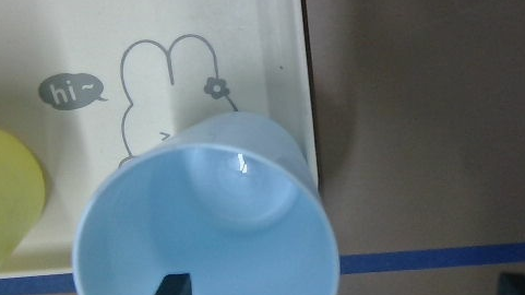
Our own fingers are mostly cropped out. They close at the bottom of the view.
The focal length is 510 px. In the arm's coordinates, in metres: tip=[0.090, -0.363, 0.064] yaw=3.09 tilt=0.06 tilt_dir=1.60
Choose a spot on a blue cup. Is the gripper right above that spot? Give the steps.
Blue cup: pixel (218, 204)
Spot straight below the gripper: (337, 199)
Gap right in the picture ≈ -0.054 m
Gap up in the picture ≈ 0.000 m
Picture right, in the arm's axes = (cos(yaw), sin(yaw)) = (cos(3.09), sin(3.09)) = (-0.999, 0.052)
Picture up, in the arm's axes = (-sin(yaw), cos(yaw)) = (-0.052, -0.999)
Move = gap right × picture right + gap up × picture up = -0.054 × (-0.999, 0.052) + 0.000 × (-0.052, -0.999) = (0.054, -0.003) m
Target = tip + move = (0.090, -0.363) + (0.054, -0.003) = (0.144, -0.366) m
Distance to move = √(0.054² + (-0.003)²) = 0.054 m
Lined up (within 0.02 m)? 0.054 ≥ 0.02, so no
